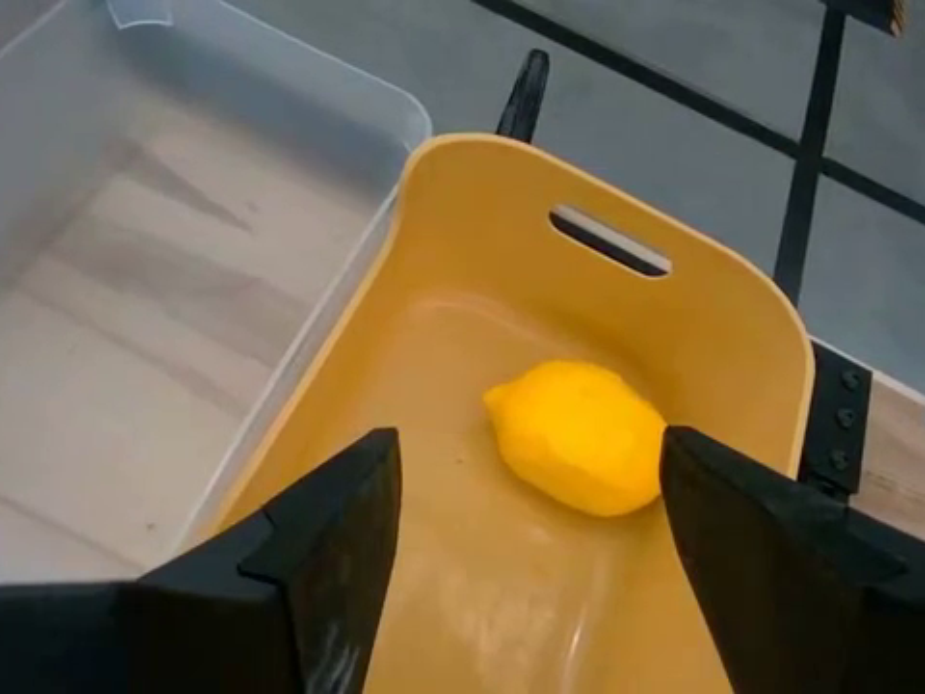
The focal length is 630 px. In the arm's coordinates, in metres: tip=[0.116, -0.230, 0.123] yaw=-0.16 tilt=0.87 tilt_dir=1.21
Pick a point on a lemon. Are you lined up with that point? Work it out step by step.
Lemon: pixel (579, 442)
Going straight down, the gripper lands at: (425, 568)
Error right in the image ≈ 0.044 m
Error up in the image ≈ 0.036 m
Image right, in the arm's axes = (cos(yaw), sin(yaw)) = (cos(-0.16), sin(-0.16)) = (0.987, -0.159)
Image up, in the arm's axes = (-sin(yaw), cos(yaw)) = (0.159, 0.987)
Move = error right × image right + error up × image up = 0.044 × (0.987, -0.159) + 0.036 × (0.159, 0.987) = (0.049, 0.029) m
Target = tip + move = (0.116, -0.230) + (0.049, 0.029) = (0.165, -0.201) m
Length of the move = √(0.049² + 0.029²) = 0.057 m
Lined up (within 0.02 m)? 0.057 ≥ 0.02, so no
